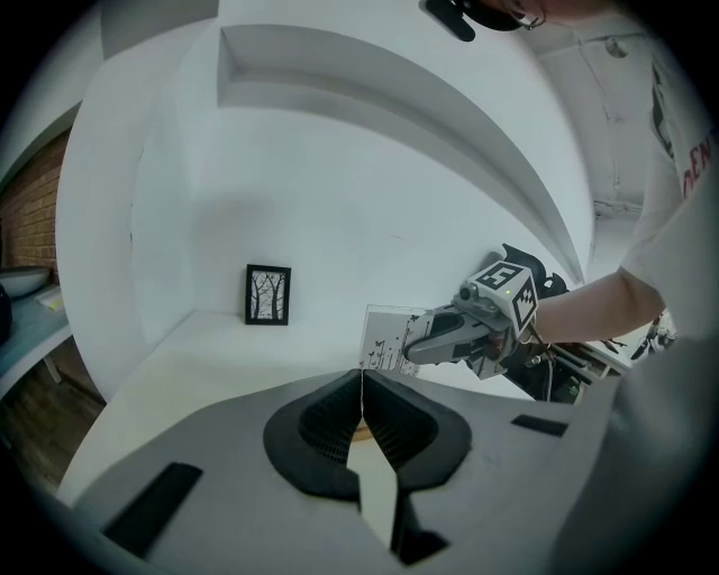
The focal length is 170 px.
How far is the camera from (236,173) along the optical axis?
0.314m

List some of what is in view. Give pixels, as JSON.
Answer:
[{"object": "clear card", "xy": [385, 336]}]

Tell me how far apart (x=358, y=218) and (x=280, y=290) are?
0.284 metres

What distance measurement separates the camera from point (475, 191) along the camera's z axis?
1.787 ft

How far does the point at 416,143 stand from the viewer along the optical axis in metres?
0.425

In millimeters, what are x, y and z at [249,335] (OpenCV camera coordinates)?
(-258, 113, 349)

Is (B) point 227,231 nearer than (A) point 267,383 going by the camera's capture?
No

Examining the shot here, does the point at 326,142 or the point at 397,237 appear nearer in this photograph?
the point at 326,142

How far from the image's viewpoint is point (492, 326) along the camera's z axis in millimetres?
167

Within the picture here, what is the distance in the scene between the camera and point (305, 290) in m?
0.452

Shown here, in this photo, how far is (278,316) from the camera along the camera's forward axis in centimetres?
41.5

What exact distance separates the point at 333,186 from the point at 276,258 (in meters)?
0.236

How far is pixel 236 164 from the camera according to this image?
307mm

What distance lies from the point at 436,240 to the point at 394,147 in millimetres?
327

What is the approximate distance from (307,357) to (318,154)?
1.611ft

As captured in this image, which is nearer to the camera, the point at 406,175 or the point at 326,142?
the point at 326,142

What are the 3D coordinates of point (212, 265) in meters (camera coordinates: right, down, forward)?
(-0.378, -0.055, 0.354)

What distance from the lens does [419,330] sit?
19.1cm
